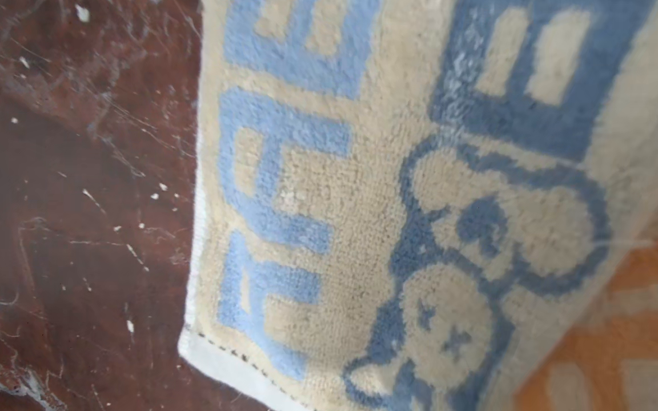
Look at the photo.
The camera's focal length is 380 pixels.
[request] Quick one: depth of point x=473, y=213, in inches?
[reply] 3.5 inches
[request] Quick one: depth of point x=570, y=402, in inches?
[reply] 3.3 inches
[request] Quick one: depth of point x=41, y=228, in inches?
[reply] 7.7 inches
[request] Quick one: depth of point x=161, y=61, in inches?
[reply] 5.7 inches
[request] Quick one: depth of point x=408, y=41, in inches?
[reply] 3.8 inches
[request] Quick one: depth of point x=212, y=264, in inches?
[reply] 5.6 inches
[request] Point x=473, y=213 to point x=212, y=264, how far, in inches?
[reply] 3.7 inches
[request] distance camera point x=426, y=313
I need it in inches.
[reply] 3.9 inches
